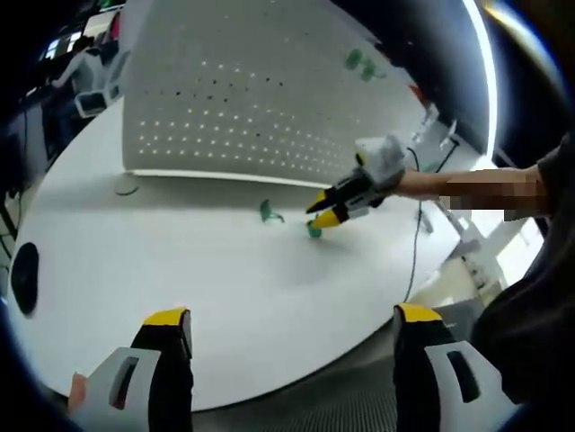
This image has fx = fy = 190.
[request] ok so the point at x=305, y=177 and the point at x=438, y=178, which one is further away from the camera in this shot
Reply in plain English.
[reply] Of the point at x=305, y=177 and the point at x=438, y=178, the one farther from the camera is the point at x=305, y=177.
[request] Depth to the plate located at x=260, y=81, please. Reply in plain English.
[reply] The estimated depth of the plate located at x=260, y=81 from the camera is 23.9 cm.
[request] Along the viewing direction, how far away is the point at x=359, y=337? Reply in plain English.
[reply] The point at x=359, y=337 lies at roughly 23.7 cm from the camera.
[request] What's the depth of the point at x=267, y=264 in this frame? Reply in plain English.
[reply] The point at x=267, y=264 is at a depth of 26.7 cm.
[request] In the actual world, the plate located at x=260, y=81 is how far from the point at x=333, y=148? Reply in plain English.
[reply] The point at x=333, y=148 lies at a distance from the plate located at x=260, y=81 of about 23.7 cm.
